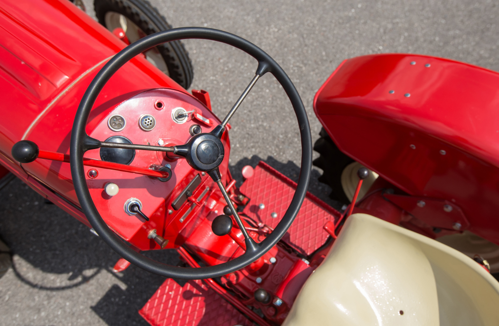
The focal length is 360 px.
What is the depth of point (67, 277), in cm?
122.7
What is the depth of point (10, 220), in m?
1.289
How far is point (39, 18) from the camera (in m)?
0.867
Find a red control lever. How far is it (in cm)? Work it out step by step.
Pixel: (35, 152)
Edges: (12, 149), (168, 175)
Size in pixels = √((168 - 12)² + (175 - 149)²) = 158 px
Actual size ≈ 27.0 cm
Depth = focal length × actual size / size in pixels = 360 × 27.0 / 158 = 61.5 cm
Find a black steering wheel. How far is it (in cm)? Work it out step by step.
Pixel: (191, 151)
Edges: (158, 33), (221, 273)
Size in pixels = √((221 - 158)² + (273 - 33)²) = 248 px
Actual size ≈ 44.6 cm
Depth = focal length × actual size / size in pixels = 360 × 44.6 / 248 = 64.7 cm
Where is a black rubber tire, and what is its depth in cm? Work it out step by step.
Pixel: (331, 165)
Edges: (321, 128), (341, 201)
Size in pixels = √((341 - 321)² + (201 - 128)²) = 76 px
Actual size ≈ 23.9 cm
Depth = focal length × actual size / size in pixels = 360 × 23.9 / 76 = 113.2 cm
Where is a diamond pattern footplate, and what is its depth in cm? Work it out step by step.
Pixel: (278, 204)
Edges: (248, 179), (326, 239)
Size in pixels = √((326 - 248)² + (239 - 179)²) = 98 px
Actual size ≈ 29.4 cm
Depth = focal length × actual size / size in pixels = 360 × 29.4 / 98 = 108.0 cm
